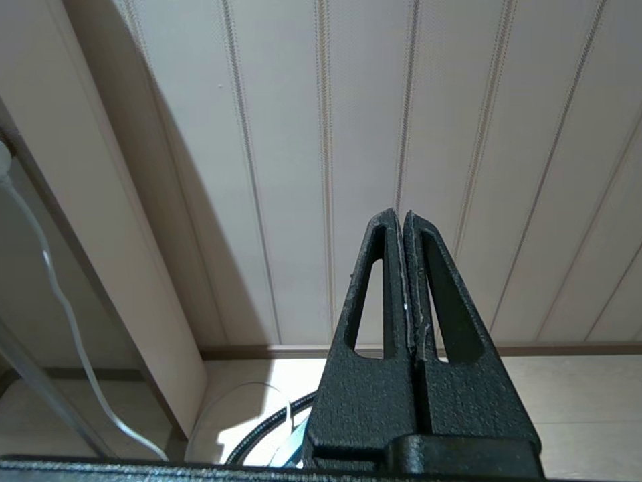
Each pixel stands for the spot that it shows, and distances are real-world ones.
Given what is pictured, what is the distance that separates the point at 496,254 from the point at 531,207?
9.0cm

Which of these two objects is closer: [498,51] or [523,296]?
[498,51]

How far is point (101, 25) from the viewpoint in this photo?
1.509 ft

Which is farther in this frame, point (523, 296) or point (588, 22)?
point (523, 296)

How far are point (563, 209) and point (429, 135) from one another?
20.0cm

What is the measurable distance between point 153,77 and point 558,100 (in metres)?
0.438

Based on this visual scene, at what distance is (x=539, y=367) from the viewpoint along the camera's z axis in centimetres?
68.3

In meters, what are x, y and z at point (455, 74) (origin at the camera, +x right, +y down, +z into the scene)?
(0.140, -0.172, 0.429)

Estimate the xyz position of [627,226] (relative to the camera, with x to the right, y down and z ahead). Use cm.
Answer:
(39.5, -1.9, 51.2)

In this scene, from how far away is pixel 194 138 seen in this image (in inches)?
21.08

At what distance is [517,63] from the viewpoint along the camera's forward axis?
409mm

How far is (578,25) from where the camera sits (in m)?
0.377

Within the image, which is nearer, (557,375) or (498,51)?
(498,51)

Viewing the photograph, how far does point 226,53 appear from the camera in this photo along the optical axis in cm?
46.1

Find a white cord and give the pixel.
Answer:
(59, 293)

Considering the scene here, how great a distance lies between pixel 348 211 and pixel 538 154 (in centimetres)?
24.4

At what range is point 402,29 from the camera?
0.412 metres

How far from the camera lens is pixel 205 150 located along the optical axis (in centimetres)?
54.5
